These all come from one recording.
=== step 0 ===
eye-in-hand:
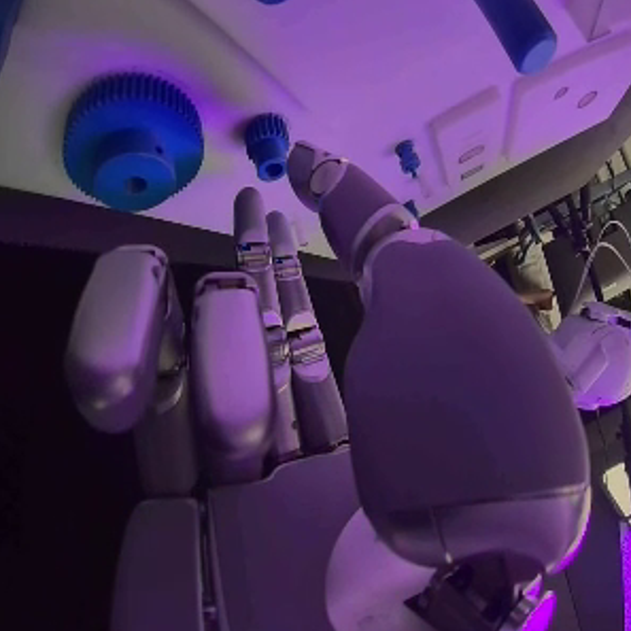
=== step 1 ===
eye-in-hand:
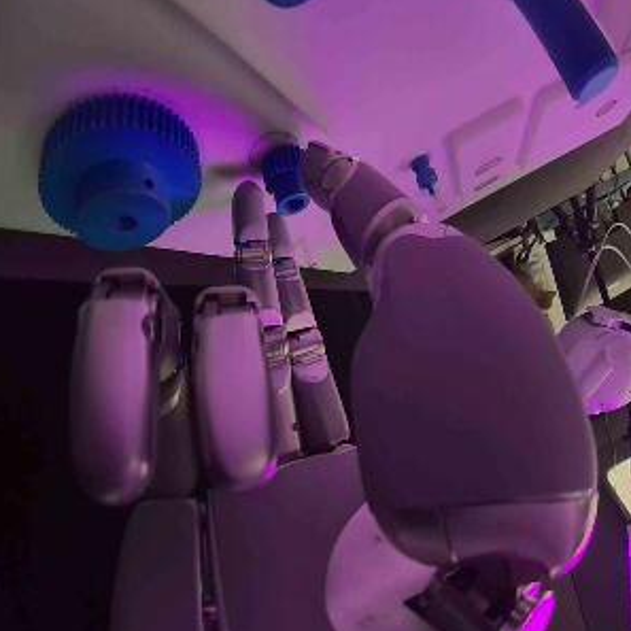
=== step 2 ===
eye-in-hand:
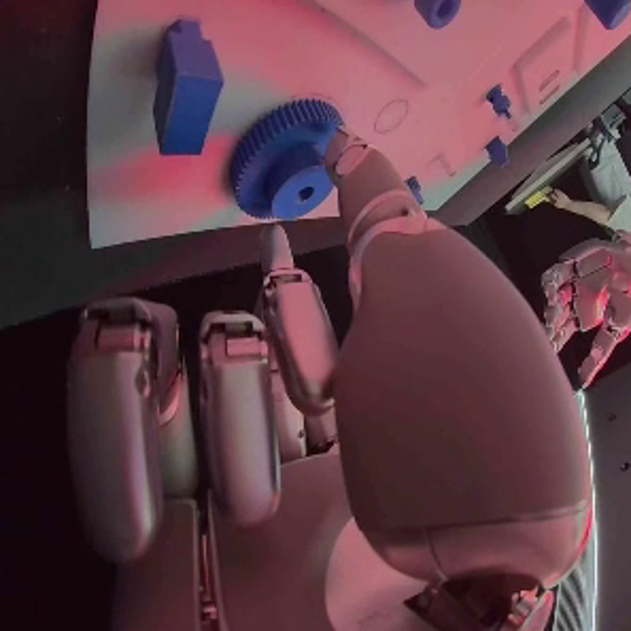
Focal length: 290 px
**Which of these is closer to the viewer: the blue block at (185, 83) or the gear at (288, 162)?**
blue block

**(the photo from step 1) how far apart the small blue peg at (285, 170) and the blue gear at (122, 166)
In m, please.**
0.066

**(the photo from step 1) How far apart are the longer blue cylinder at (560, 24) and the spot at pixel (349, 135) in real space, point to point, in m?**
0.094

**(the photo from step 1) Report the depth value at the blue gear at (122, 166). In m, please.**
0.076

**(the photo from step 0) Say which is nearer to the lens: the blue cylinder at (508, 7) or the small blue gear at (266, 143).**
blue cylinder

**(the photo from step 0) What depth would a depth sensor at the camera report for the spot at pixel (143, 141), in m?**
0.091

